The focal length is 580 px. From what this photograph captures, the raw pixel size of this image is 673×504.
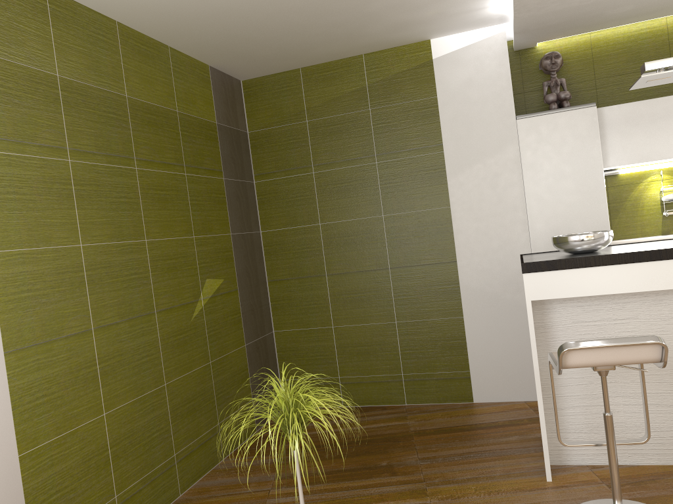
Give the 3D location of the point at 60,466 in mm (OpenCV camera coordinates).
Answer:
(-1216, 946, 2570)

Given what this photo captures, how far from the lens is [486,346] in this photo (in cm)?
436

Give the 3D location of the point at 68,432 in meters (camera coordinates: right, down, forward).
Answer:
(-1.21, 0.81, 2.63)

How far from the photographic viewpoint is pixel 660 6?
3977 mm

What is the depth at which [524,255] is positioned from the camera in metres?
3.51

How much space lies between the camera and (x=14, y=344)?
7.91ft

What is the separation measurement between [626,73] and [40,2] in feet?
12.9

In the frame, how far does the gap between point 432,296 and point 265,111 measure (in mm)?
2004

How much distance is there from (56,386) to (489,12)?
3.44m

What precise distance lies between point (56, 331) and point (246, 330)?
1.88 m

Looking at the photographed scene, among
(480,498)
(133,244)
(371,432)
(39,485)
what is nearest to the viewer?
(39,485)

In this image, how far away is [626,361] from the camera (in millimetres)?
2317

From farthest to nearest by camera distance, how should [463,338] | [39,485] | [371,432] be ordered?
[463,338]
[371,432]
[39,485]

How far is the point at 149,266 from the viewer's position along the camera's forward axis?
11.0ft

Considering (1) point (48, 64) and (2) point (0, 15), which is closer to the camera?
(2) point (0, 15)

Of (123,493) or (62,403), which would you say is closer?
(62,403)

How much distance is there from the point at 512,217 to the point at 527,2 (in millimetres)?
1453

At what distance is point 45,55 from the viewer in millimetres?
2751

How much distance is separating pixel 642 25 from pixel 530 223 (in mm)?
1720

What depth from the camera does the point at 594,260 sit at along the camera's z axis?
9.37ft

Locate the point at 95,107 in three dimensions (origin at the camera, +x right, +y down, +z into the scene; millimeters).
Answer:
(-1261, -759, 3051)

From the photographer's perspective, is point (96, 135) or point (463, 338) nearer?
point (96, 135)

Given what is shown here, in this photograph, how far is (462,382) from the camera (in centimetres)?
443
